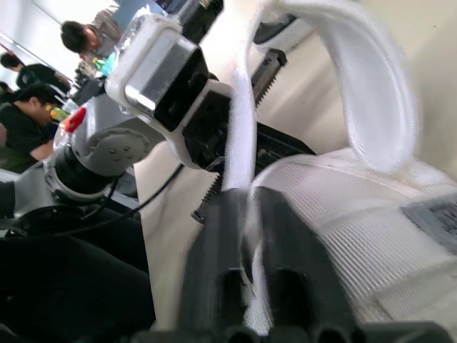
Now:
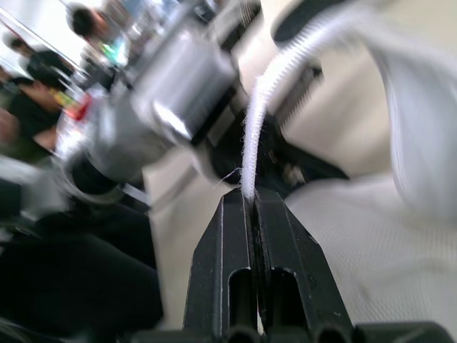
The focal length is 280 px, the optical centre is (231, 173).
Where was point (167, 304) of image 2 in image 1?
[154, 293]
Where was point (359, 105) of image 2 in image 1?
[328, 93]
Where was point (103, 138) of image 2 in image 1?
[86, 132]
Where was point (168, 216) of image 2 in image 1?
[156, 213]
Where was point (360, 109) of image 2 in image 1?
[328, 97]
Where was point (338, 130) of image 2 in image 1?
[308, 117]
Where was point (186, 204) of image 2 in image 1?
[172, 199]
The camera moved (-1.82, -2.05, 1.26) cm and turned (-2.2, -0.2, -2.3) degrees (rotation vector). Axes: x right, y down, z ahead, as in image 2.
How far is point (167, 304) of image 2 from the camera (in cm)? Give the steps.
In image 1: (154, 293)
Lens distortion: small
With the camera's turn undone = (154, 293) rotated by (2.2, 0.2, 2.3) degrees = (152, 277)
Parallax in y = 277 − 304 = -27 px
Pixels from centre = 277 − 173 = 104 px
Depth = (focal length × move down − pixels from centre × move ahead) / parallax = (280 × (-2.05) − 104 × 1.26) / (-27) = (-574 − 131.04) / (-27) = -705.04 / (-27) = 26.1 cm
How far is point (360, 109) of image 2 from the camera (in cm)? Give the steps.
In image 1: (328, 97)
Lens distortion: small
With the camera's turn undone = (328, 97) rotated by (2.2, 0.2, 2.3) degrees = (333, 89)
Parallax in x = 333 − 360 = -27 px
Pixels from centre = 333 − 231 = 102 px
Depth = (focal length × move right − pixels from centre × move ahead) / parallax = (280 × (-1.82) − 102 × 1.26) / (-27) = (-509.6 − 128.52) / (-27) = -638.12 / (-27) = 23.6 cm
